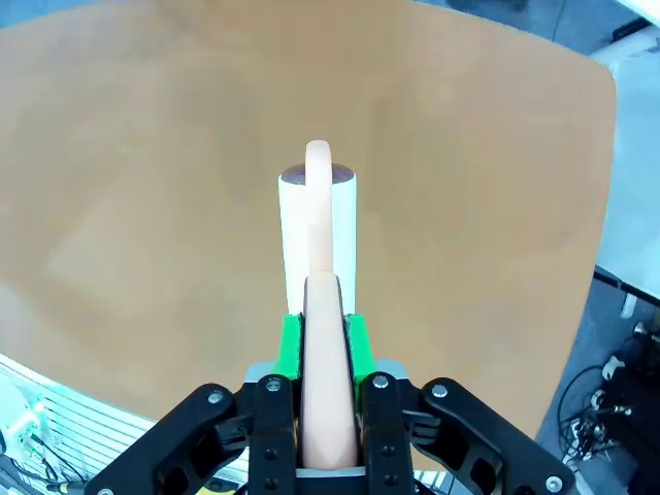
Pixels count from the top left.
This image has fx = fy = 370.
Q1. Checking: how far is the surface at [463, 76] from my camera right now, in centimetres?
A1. ~37.7 cm.

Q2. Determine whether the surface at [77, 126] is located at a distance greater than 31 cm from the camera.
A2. Yes.

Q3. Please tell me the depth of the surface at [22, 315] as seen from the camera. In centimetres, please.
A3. ~46.4 cm.

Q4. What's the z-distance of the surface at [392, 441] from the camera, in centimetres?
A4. ~8.9 cm.

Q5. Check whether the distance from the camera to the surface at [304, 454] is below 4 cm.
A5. No.

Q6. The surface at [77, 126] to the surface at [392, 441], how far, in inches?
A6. ~21.0 in.

